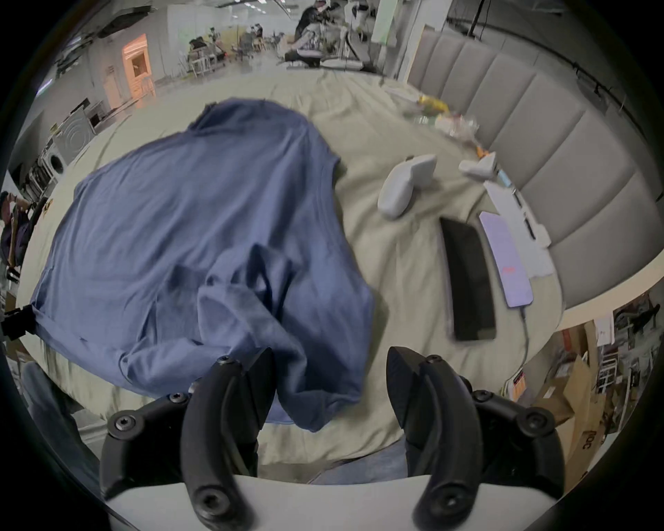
Which has the larger distance to the camera, the spot at (416, 190) or the spot at (472, 124)? Reply in plain English.
Probably the spot at (472, 124).
What's farther from the viewpoint: the spot at (225, 314) or the spot at (289, 176)? Reply in plain English.
The farther one is the spot at (289, 176).
What distance is the spot at (195, 220) from the camera at? Reply in plain English.
19.4 cm, roughly.
The spot at (351, 301) — depth? Reply in plain English.
16.5 cm from the camera.
What is the direct line distance between the spot at (225, 314) and the spot at (289, 176)? Reply in plain English.
Approximately 17.8 cm.
Taking 10 cm as the threshold, is the spot at (231, 112) beyond it from the camera? Reply YES or NO.
YES
